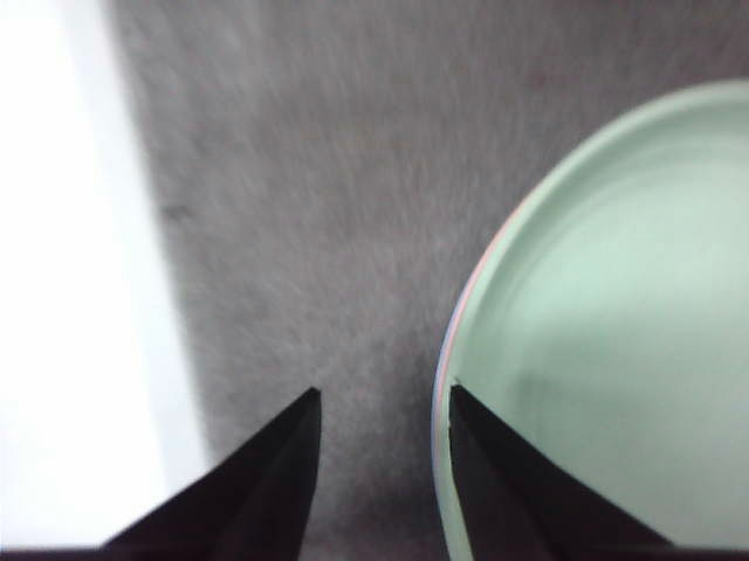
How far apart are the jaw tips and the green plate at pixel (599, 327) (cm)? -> 8.5
